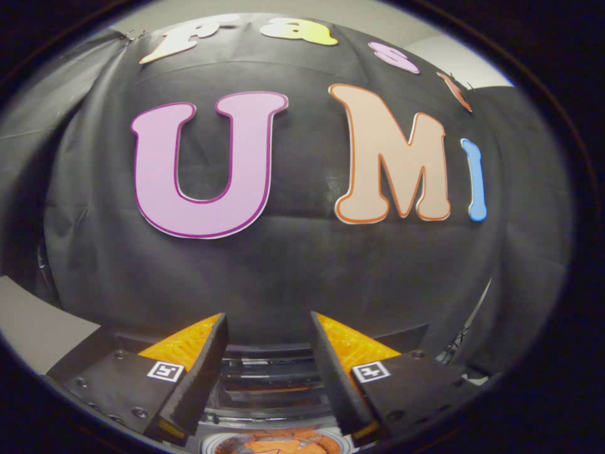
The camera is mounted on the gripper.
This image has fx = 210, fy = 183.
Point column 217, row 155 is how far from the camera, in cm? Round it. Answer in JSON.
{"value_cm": 29}
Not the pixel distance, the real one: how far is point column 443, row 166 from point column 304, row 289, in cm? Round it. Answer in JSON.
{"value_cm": 42}
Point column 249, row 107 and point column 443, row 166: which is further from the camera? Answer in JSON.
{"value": "point column 443, row 166"}
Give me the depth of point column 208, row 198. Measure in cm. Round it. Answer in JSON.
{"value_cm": 29}
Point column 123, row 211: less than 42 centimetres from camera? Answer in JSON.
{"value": true}
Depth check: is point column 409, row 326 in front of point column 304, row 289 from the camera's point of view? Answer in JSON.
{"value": false}
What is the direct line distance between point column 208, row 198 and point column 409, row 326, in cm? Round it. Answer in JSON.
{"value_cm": 54}
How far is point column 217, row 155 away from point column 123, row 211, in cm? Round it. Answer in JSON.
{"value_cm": 20}
